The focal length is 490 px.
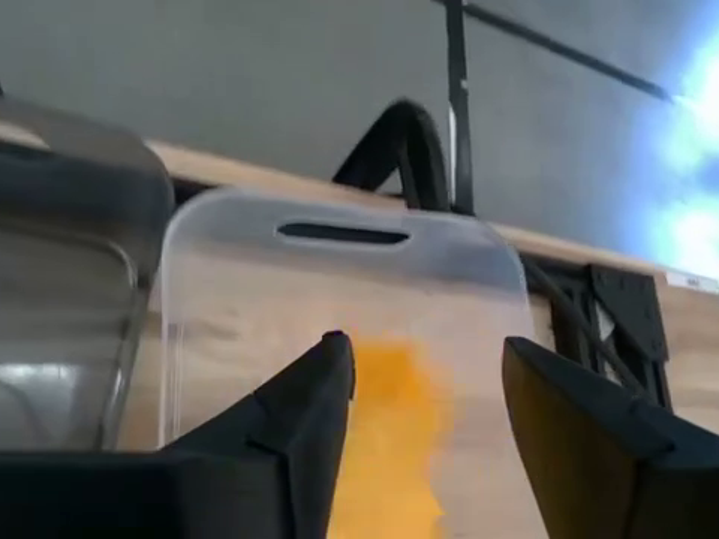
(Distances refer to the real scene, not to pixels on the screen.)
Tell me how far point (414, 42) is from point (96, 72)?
3.091ft

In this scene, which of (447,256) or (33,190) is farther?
(447,256)

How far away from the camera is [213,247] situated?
0.722 ft

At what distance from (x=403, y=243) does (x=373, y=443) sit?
0.098 metres

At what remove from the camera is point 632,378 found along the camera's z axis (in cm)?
29.4

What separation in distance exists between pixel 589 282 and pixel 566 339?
0.135ft

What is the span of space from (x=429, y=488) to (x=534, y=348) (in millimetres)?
173

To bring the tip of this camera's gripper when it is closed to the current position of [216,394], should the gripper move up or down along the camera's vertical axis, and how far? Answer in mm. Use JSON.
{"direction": "down", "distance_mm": 37}

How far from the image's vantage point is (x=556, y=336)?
0.307 metres

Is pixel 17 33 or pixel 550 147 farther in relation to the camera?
pixel 550 147

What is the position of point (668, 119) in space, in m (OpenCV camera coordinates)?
(1.417, -0.690, 2.160)

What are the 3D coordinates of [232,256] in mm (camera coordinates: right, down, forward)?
(-60, -6, 234)

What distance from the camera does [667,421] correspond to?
0.065 metres

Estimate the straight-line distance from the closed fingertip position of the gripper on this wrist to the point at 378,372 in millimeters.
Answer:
146

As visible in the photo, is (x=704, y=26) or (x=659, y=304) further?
(x=704, y=26)

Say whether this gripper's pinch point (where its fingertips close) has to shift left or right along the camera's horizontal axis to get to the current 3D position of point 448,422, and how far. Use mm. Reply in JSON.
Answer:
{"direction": "right", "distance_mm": 32}

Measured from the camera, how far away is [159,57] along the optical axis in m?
1.157

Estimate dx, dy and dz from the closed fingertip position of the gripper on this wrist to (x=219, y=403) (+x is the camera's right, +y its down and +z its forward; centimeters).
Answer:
(-7.7, 4.0, 11.0)

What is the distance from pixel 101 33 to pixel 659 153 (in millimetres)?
2087

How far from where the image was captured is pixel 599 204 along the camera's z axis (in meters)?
1.747

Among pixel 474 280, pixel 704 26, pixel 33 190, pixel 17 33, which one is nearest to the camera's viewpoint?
pixel 33 190

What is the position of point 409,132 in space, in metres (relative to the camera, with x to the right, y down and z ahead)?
(0.027, -0.074, 0.264)

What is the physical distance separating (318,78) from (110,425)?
1289mm

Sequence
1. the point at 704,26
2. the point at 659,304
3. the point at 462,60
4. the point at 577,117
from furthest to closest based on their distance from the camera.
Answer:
the point at 704,26
the point at 577,117
the point at 462,60
the point at 659,304

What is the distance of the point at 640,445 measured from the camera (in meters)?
0.059

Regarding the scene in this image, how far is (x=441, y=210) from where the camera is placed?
0.789ft

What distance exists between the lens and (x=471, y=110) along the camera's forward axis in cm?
164.1
